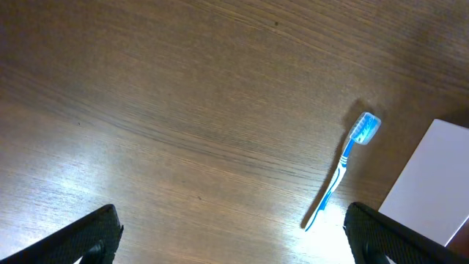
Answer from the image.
The blue toothbrush lies ahead of the gripper tips, along the gripper axis, by 7.1 inches.
The blue toothbrush lies to the gripper's right.
